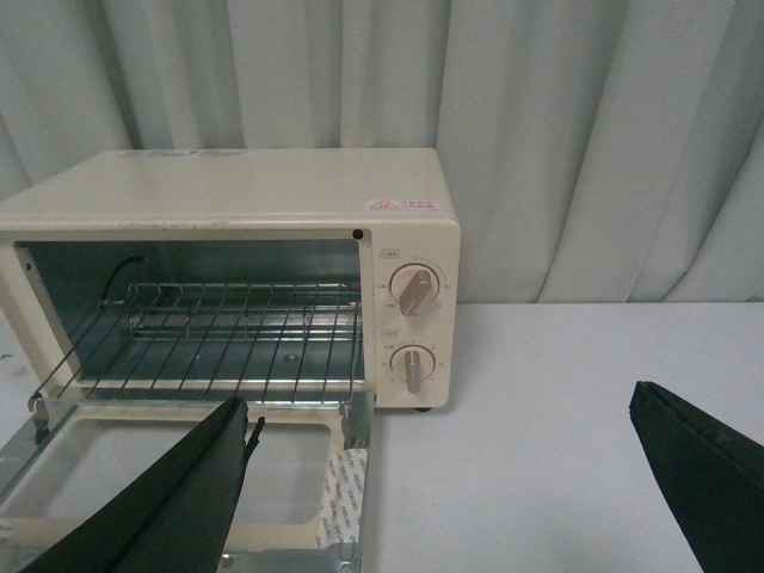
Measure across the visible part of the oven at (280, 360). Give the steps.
Real size ≈ 34.4 cm
Edge pixels: (29, 360), (449, 360)
Apparent size = 449 - 29 = 420 px
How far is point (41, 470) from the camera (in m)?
0.371
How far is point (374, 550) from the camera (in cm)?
32.6
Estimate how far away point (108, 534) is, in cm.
6.7
